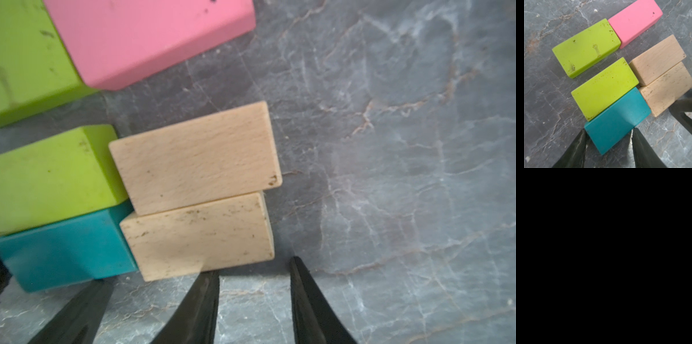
3D dist the teal block at (617, 121) to the pink block at (635, 21) (mm):
98
estimated 3D distance, pixel (546, 73) to pixel (637, 143) (mm):
105
distance from pixel (651, 144) to pixel (626, 138) (mm):
29
depth separation pixel (637, 143) to pixel (626, 138) (mm):
25
camera depth of the pink block at (635, 21) (mm):
100
distance camera to the teal block at (617, 121) (mm):
88
pixel (546, 73) depth value (mm):
98
